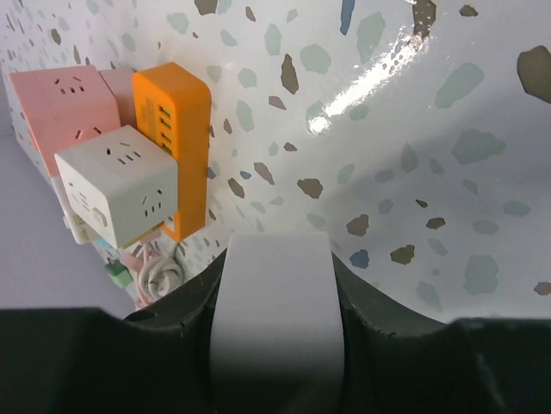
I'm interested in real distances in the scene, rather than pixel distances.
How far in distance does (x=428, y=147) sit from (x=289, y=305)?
11.0cm

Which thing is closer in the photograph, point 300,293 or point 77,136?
point 300,293

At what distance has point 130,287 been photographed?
71.2 cm

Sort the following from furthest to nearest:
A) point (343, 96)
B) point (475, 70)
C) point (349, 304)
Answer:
point (343, 96) → point (475, 70) → point (349, 304)

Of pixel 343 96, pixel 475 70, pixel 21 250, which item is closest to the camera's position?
pixel 475 70

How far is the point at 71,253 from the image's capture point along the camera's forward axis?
0.758 meters

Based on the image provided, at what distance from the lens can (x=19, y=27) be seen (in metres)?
0.404

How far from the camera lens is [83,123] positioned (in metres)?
0.244

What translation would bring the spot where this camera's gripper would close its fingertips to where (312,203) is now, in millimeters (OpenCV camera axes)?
(21, -24, 75)

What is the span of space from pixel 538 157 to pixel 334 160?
9.5 cm

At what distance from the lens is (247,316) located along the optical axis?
74mm

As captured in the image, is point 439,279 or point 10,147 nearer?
point 439,279

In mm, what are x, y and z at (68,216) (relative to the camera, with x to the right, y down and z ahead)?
(-193, 4, 302)

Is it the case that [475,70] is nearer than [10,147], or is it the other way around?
[475,70]

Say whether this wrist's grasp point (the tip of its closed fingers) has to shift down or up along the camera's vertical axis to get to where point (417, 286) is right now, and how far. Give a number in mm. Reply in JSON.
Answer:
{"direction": "down", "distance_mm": 26}

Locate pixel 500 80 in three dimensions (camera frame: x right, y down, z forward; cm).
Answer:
(8.2, -4.9, 12.5)

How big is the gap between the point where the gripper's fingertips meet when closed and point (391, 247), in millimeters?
83

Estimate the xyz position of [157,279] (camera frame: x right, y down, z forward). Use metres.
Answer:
(-0.159, 0.085, 0.428)

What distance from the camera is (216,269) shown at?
0.348 ft

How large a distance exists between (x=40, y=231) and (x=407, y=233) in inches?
32.27

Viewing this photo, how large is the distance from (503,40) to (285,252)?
0.353 feet

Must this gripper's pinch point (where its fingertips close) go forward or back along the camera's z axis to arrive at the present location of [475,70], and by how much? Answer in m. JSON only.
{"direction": "back", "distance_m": 0.021}

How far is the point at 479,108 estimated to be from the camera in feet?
0.440

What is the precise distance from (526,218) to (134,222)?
0.776ft

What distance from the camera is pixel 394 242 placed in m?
0.196

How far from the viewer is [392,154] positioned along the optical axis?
6.67 inches

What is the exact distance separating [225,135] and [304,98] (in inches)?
3.27
